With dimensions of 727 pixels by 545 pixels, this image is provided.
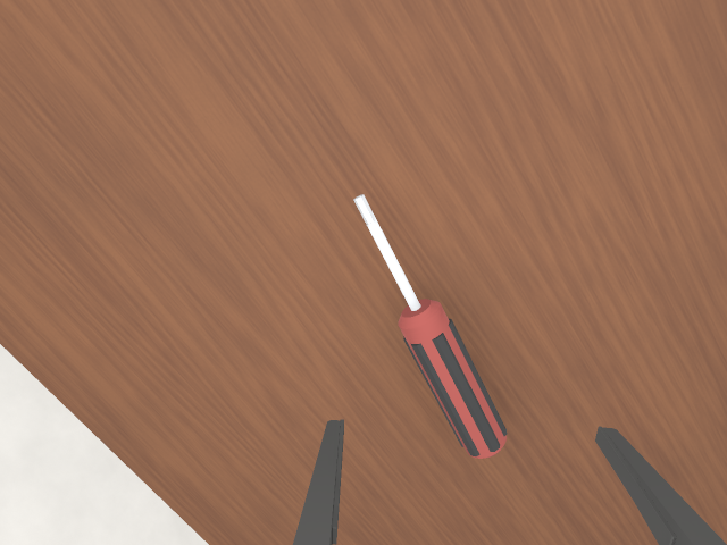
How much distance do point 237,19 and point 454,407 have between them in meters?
0.157

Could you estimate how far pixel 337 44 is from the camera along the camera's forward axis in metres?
0.166

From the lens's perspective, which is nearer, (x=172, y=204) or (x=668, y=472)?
(x=172, y=204)

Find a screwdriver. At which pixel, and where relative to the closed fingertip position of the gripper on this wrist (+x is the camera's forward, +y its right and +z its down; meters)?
(443, 360), offset (0.052, 0.001, -0.010)

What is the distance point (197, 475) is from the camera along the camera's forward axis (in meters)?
0.233

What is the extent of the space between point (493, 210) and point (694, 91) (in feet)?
0.246

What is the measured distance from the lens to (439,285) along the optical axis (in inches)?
7.69

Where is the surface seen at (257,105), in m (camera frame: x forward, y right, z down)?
(0.173, -0.037, -0.058)

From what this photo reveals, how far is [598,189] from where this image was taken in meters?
0.180

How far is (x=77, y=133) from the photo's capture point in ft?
0.585

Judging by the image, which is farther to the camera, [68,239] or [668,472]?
[668,472]

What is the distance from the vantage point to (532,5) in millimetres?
160

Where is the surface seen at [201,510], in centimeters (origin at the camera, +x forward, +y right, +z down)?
(24.0, -7.7, 11.4)

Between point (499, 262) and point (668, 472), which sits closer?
point (499, 262)

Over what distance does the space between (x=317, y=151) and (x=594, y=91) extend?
3.78 inches

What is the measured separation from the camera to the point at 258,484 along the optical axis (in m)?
0.234

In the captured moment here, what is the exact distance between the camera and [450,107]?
0.172 meters

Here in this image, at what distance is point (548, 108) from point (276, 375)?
5.76 inches
